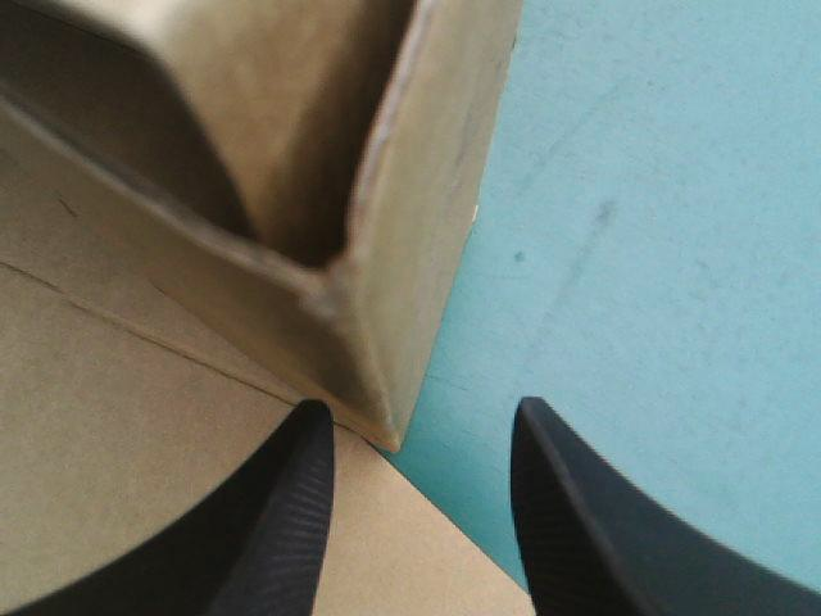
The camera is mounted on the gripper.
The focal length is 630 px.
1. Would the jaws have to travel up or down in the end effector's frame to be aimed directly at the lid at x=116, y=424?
down
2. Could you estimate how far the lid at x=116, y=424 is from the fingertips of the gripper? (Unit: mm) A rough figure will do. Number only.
143
